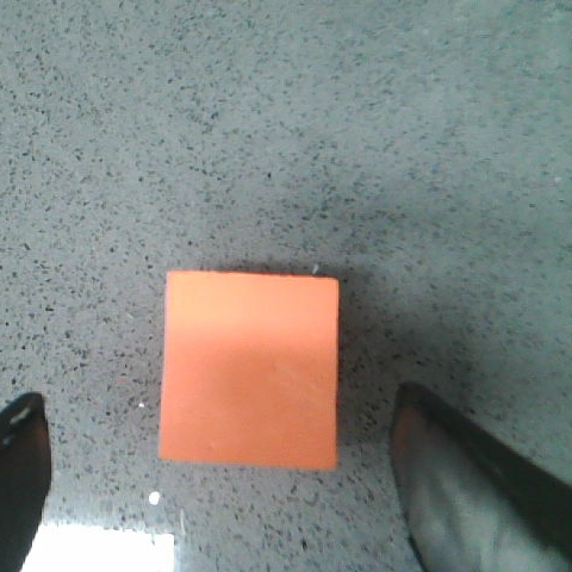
Q1. In the real world, how wide is the orange block? (Unit: cm)
A1. 5.7

